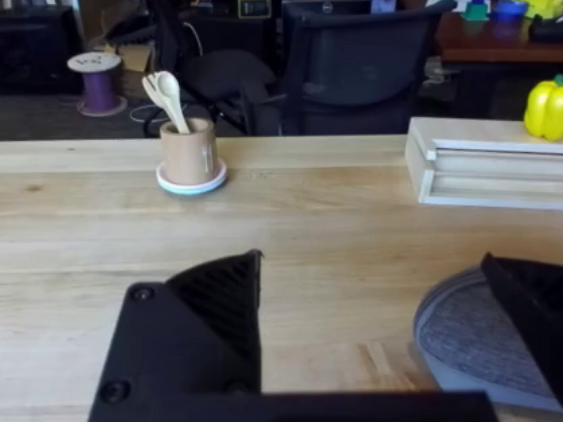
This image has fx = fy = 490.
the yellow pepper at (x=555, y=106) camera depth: 0.517 m
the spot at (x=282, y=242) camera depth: 0.451 m
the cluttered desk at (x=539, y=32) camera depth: 1.359 m
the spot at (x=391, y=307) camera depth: 0.391 m
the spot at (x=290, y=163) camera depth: 0.557 m
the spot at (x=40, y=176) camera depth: 0.537 m
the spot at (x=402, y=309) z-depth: 0.390 m
